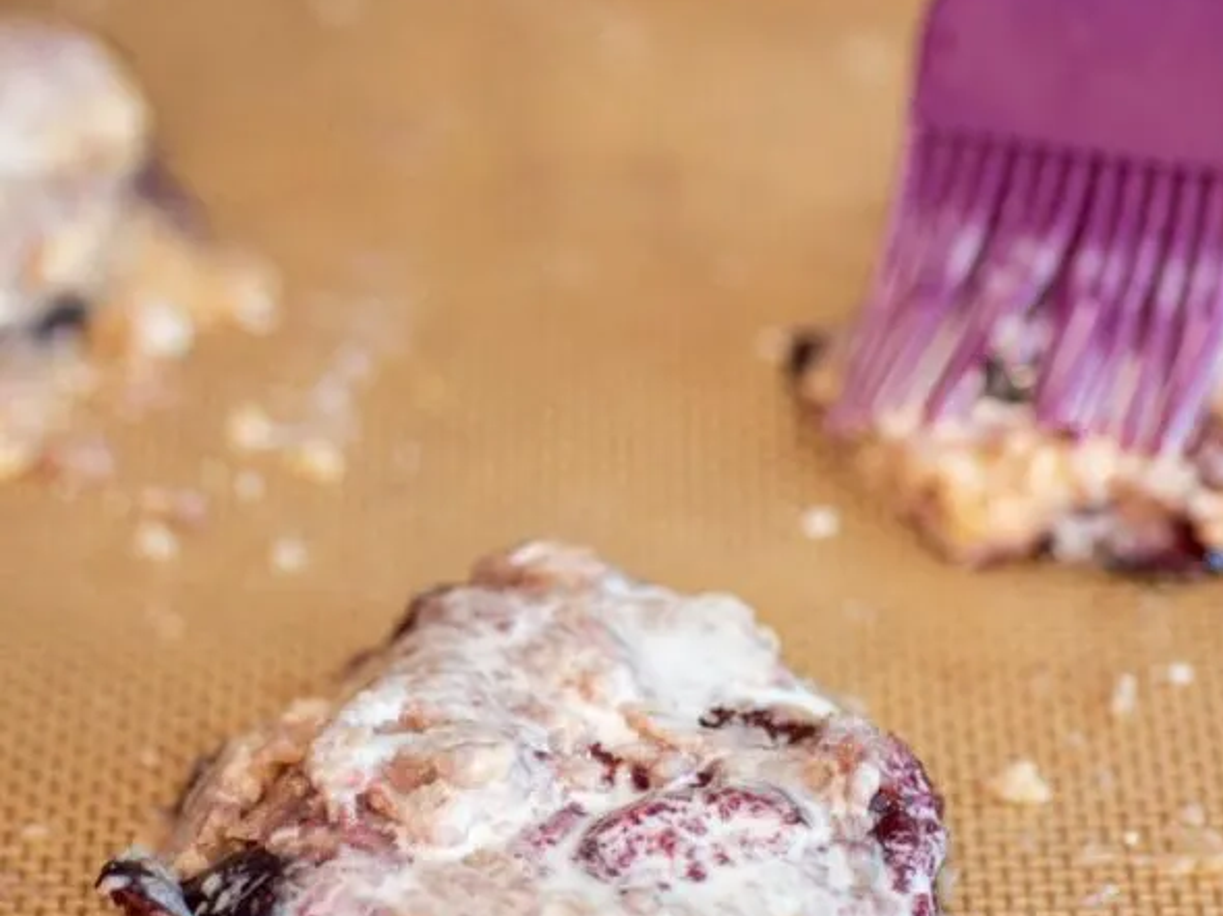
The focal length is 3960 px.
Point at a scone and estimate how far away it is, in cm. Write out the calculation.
Location: (546, 863)
Opposite edges: (112, 896), (942, 832)
Size in pixels = sqrt((942 - 112)**2 + (896 - 832)**2) = 832 px
Physical size ~ 7.6 cm
Depth = focal length * physical size / size in pixels = 3960 * 7.6 / 832 = 36.2 cm
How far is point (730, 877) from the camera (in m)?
0.362
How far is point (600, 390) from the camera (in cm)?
44.0
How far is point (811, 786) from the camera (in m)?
0.373
